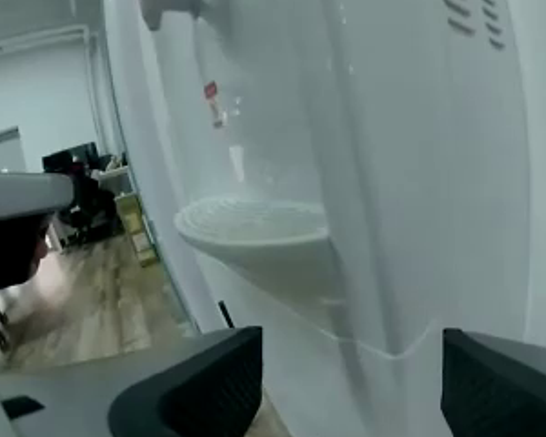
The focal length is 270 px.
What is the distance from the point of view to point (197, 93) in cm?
28.7

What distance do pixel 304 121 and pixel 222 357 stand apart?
118 millimetres

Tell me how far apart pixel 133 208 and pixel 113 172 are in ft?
7.04

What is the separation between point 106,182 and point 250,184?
4031mm

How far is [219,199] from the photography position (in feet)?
0.96

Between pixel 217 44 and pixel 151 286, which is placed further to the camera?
pixel 151 286

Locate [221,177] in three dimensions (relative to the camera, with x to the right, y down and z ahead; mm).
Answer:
(-55, -42, 293)

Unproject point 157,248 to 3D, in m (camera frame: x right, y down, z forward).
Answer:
(-0.346, 0.090, 0.833)

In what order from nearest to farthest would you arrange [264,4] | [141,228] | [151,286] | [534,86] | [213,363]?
[213,363], [264,4], [534,86], [151,286], [141,228]

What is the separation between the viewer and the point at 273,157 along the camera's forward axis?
183mm

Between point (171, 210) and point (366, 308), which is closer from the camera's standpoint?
point (366, 308)

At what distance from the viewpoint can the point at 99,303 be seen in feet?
4.65

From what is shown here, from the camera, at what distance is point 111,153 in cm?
392.8

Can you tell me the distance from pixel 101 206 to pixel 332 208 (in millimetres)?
4004

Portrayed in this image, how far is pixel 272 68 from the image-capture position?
15.4 centimetres

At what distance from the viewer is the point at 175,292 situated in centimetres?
83.9

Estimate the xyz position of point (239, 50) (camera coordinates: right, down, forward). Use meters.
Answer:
(-0.029, -0.121, 0.185)

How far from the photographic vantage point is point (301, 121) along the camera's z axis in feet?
0.48

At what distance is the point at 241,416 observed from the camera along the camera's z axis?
79mm

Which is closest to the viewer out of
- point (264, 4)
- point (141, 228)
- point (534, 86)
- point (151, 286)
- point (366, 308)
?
point (366, 308)

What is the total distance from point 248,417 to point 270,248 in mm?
76

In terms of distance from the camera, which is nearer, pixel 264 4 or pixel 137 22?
pixel 264 4

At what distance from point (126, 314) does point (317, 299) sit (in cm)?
132.2
